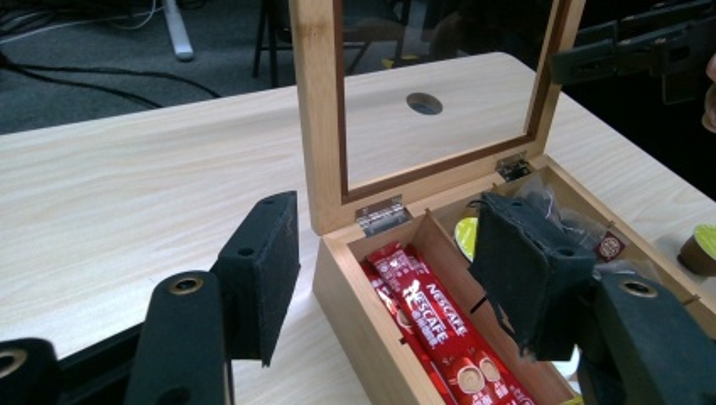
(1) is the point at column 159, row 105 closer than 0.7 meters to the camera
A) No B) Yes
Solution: A
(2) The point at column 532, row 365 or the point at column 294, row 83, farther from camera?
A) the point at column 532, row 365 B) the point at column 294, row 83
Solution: B
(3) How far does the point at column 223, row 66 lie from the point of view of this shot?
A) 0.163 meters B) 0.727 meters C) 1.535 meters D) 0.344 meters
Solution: C
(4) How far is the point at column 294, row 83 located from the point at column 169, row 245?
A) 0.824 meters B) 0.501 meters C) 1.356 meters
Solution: C
